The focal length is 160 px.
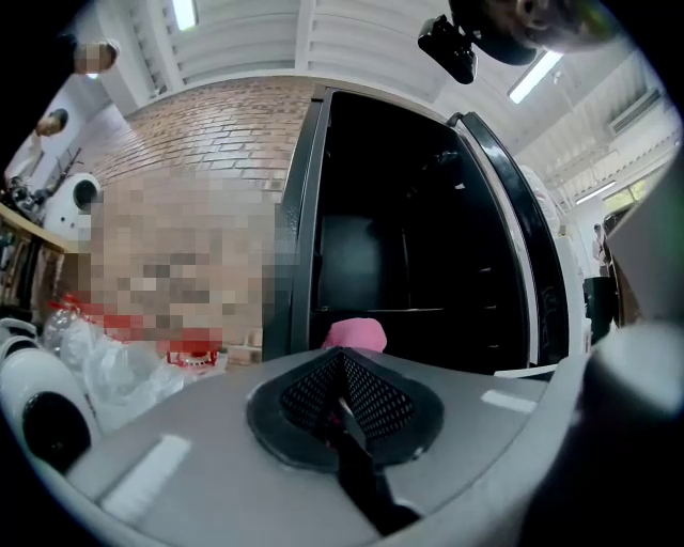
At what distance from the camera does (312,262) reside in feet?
0.42

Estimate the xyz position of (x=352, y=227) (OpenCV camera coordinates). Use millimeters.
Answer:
(35, -140, 504)

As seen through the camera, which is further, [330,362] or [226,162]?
[226,162]

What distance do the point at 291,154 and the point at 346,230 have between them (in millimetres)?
466

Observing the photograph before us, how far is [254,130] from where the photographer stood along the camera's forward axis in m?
0.61

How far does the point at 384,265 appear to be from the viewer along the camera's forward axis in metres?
0.49

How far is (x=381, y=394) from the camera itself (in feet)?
0.23

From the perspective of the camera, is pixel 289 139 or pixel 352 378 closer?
pixel 352 378

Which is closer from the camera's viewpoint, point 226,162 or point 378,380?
point 378,380

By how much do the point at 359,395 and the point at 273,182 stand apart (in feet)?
2.28

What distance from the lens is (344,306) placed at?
0.44 m

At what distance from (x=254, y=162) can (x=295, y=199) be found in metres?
0.67

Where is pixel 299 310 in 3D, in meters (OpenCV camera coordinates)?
(-0.031, 0.030, 0.117)

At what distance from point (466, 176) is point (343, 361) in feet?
1.41

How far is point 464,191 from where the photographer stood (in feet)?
0.95

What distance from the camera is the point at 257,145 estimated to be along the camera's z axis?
58.8 centimetres

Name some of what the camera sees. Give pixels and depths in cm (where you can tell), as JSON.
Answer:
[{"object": "fridge", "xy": [417, 256], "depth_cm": 46.1}, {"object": "cloth", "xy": [356, 334]}]

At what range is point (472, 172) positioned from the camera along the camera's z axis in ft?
0.85
